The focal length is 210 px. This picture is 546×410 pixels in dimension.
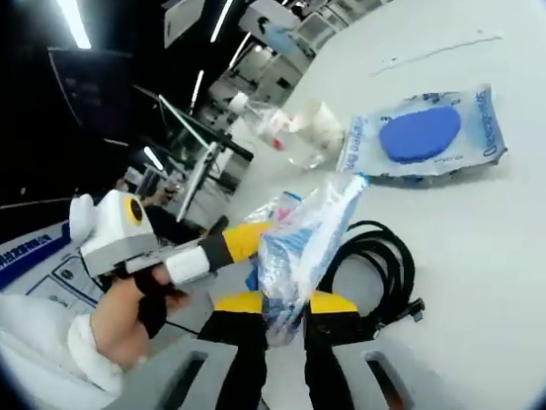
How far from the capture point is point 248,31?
361.9 cm

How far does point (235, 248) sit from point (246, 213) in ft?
1.191

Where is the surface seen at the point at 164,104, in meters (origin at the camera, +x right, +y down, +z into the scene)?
(-0.350, -0.315, 0.544)

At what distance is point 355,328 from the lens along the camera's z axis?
2.67 inches

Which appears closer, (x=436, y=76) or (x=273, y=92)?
(x=436, y=76)

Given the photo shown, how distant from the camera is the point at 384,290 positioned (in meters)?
0.144

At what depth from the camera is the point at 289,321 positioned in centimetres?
9.0

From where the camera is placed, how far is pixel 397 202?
0.614 ft

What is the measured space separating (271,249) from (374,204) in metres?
0.161

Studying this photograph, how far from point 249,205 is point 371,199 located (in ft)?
1.189

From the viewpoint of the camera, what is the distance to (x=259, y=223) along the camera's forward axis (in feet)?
0.585

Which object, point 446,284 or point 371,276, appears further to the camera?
point 371,276

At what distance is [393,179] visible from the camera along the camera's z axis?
203 millimetres

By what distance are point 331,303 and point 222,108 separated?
17.634 ft

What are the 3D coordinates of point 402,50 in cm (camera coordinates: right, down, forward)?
(25.6, -30.6, 27.0)

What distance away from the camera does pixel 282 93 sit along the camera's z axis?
4.217 m

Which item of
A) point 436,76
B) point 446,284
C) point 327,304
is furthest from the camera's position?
point 436,76

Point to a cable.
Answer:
[385,268]
